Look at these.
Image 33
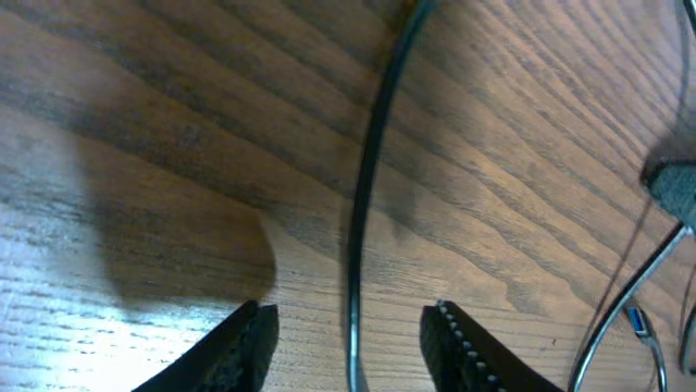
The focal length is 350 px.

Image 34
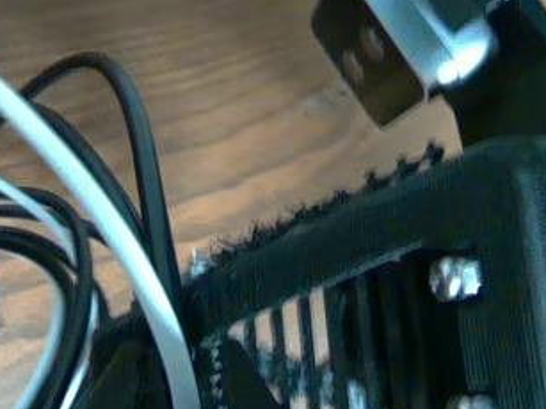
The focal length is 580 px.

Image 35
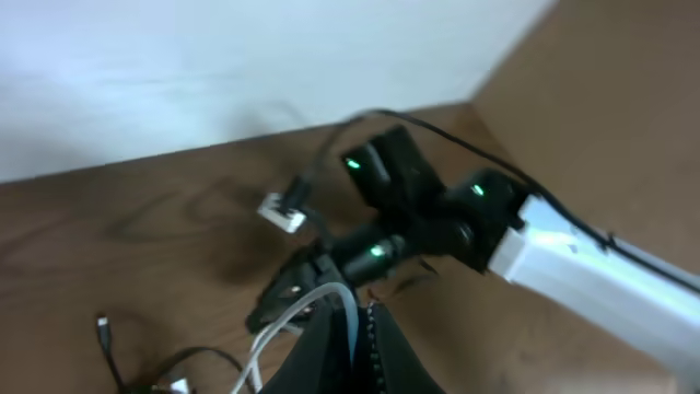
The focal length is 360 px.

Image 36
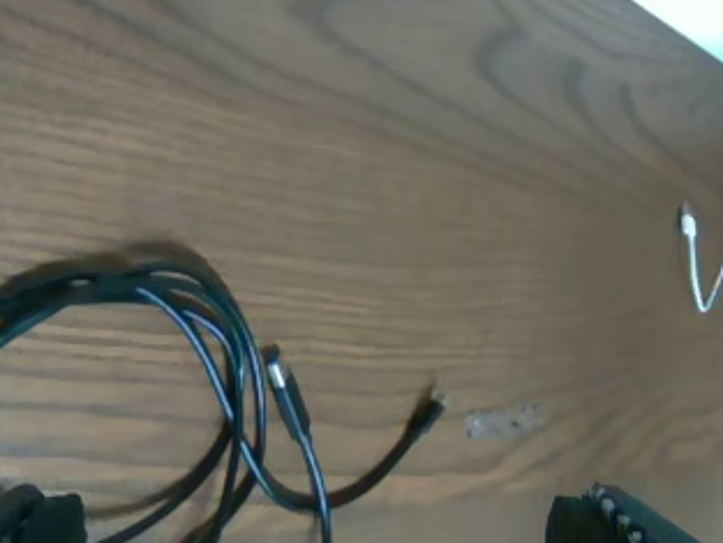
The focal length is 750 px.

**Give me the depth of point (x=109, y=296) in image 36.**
28.5 centimetres.

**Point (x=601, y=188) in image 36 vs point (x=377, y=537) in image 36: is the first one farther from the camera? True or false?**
True.

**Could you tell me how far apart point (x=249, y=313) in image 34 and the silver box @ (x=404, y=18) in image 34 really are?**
8.0 centimetres.

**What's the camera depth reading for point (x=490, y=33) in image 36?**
45.0 centimetres.

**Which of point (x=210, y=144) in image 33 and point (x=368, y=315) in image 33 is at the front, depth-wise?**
Point (x=210, y=144) in image 33.

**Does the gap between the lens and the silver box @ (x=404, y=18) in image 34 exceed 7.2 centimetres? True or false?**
True.

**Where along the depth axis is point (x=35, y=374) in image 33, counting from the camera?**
8.5 centimetres.

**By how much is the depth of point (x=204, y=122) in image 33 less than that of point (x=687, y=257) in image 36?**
56.3 centimetres.

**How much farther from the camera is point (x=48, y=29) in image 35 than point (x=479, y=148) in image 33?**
19.3 centimetres.

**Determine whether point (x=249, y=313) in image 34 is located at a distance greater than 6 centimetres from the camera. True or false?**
True.

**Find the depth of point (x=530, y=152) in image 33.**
13.4 centimetres.

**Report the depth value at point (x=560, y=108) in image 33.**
13.4 centimetres.

